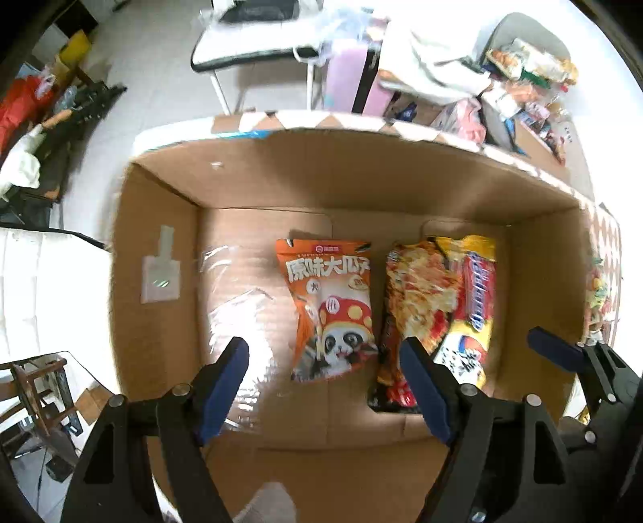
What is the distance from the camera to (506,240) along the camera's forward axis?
0.744ft

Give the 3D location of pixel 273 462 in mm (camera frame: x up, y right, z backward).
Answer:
(-183, -48, -184)

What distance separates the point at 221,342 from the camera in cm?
21.9

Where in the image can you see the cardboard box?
[328,137]

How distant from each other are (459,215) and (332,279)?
0.468ft

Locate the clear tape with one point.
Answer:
[225, 287]

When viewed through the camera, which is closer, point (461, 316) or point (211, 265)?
point (461, 316)

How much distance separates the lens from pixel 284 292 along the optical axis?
221mm

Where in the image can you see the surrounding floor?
(161, 60)

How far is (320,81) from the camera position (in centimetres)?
63.4

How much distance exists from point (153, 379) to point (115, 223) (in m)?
0.118

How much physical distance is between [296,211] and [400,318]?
0.424 ft

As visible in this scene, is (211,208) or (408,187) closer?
(408,187)

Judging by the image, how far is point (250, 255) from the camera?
0.218 metres

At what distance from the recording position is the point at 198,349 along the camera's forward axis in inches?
8.61

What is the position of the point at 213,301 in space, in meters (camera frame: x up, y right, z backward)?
(-0.026, -0.105, -0.217)

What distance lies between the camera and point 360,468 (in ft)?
0.579

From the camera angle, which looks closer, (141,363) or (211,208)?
(141,363)

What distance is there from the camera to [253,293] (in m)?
0.220

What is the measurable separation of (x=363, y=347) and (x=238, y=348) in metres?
0.114
